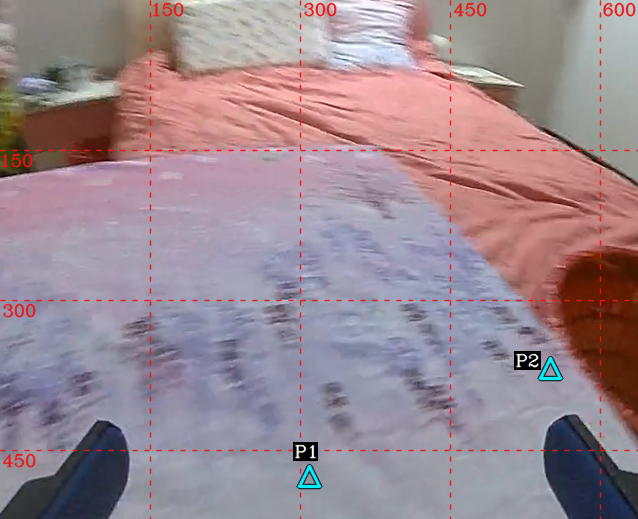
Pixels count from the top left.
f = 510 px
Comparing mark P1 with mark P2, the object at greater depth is mark P2.
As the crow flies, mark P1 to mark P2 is 17.1 centimetres.
